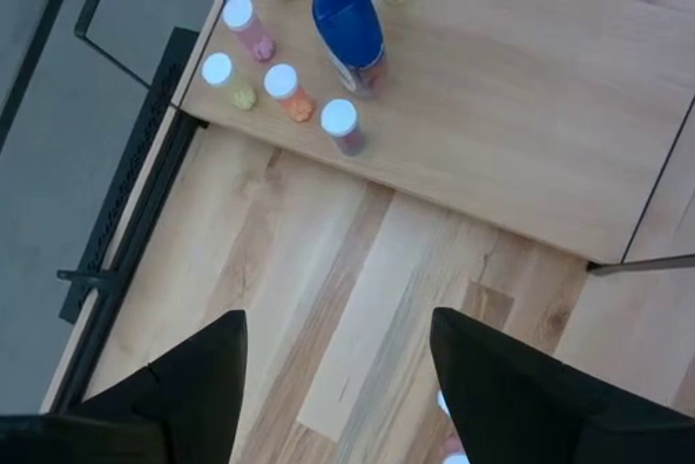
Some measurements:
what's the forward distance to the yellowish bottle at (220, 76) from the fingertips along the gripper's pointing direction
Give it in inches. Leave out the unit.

11.4

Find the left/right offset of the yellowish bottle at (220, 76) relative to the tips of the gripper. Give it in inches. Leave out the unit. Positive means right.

-2.9

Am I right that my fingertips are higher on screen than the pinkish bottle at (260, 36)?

no

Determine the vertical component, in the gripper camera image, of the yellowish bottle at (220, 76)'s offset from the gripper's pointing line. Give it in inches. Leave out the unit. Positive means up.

2.6

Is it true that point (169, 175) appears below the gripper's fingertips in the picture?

no

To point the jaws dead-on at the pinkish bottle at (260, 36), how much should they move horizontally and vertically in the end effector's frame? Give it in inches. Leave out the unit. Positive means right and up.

-1.7, 4.0

